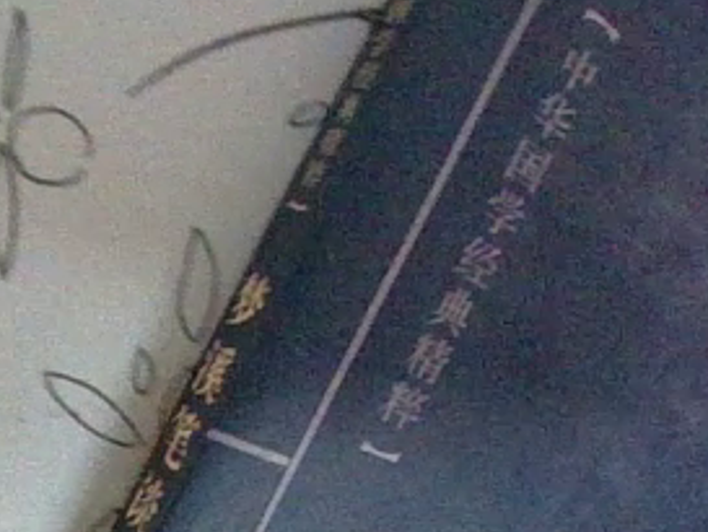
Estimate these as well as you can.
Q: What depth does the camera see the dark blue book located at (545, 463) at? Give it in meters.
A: 0.109
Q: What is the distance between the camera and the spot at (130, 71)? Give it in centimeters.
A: 8.7
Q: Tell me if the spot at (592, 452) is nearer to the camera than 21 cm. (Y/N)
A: Y.
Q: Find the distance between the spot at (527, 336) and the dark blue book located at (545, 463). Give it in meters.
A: 0.015
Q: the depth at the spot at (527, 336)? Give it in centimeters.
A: 10.4
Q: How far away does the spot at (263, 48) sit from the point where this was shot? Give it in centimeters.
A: 9.2
